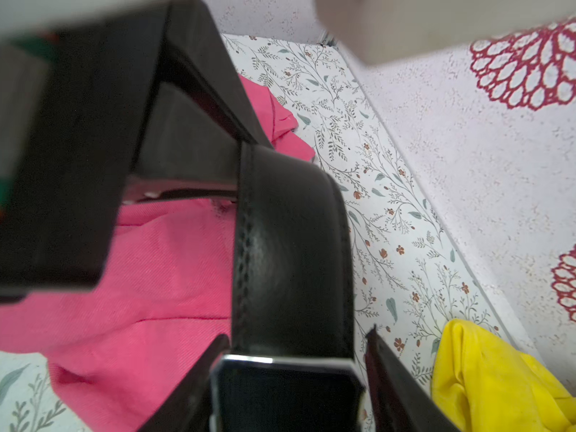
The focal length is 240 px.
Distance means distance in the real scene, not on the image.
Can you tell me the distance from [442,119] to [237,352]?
0.570 metres

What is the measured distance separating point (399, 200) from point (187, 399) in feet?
1.587

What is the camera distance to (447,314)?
399mm

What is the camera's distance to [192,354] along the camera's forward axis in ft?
0.728

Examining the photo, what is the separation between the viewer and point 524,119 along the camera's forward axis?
37.3cm

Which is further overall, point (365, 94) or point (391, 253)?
point (365, 94)

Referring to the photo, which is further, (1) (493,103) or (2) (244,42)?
(2) (244,42)

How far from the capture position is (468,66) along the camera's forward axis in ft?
1.376

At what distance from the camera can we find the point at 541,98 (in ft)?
1.154

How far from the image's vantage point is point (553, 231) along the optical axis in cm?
37.5

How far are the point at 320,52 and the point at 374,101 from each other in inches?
7.00

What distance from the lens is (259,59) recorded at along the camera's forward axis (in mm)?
502

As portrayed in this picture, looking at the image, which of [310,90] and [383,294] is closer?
[383,294]

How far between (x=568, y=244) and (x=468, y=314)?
0.181m

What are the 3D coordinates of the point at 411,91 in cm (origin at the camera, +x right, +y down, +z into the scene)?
(27.3, -25.7, 51.7)

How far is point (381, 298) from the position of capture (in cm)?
36.9

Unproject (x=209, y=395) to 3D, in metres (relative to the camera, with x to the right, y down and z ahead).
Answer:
(-0.023, 0.050, 0.075)
